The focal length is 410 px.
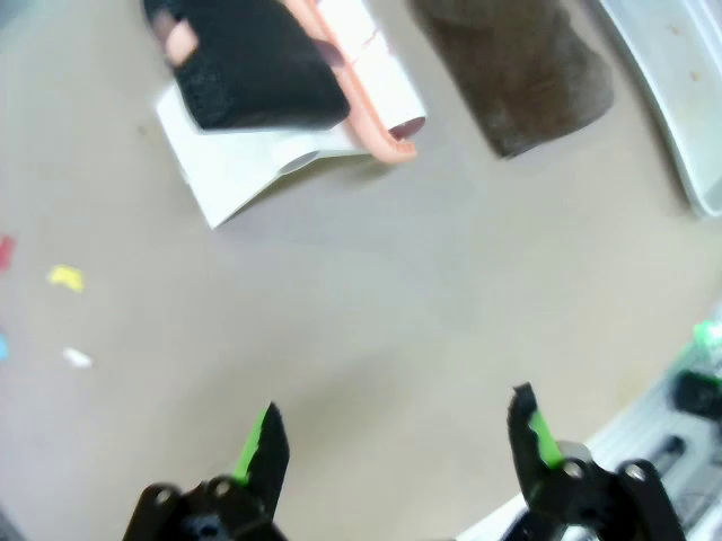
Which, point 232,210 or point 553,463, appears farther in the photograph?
point 232,210

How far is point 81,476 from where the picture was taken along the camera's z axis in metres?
0.246

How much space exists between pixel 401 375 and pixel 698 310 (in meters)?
0.385

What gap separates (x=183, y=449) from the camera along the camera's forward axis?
0.265 meters

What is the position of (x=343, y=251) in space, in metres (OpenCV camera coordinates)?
(-0.013, -0.017, 0.285)

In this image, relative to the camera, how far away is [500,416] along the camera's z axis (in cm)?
31.7

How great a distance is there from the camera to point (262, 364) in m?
0.277

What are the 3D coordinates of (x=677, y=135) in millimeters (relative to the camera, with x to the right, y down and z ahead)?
(330, -147, 318)

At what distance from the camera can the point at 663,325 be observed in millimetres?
357

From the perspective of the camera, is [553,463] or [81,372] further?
[81,372]

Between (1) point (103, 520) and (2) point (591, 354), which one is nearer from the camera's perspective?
(1) point (103, 520)

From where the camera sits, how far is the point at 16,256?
0.770 ft

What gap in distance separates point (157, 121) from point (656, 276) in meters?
0.478

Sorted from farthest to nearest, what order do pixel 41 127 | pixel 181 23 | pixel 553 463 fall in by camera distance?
pixel 41 127
pixel 181 23
pixel 553 463

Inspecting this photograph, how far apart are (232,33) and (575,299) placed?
328 mm

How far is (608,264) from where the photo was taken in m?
0.334

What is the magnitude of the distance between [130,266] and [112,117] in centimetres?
11.4

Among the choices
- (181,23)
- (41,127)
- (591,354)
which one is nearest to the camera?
(181,23)

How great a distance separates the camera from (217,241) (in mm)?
268

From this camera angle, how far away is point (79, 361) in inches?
9.76

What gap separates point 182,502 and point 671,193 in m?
0.493

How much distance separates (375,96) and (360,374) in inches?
7.47

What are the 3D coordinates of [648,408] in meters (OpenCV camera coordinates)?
(0.479, 0.221, 0.541)
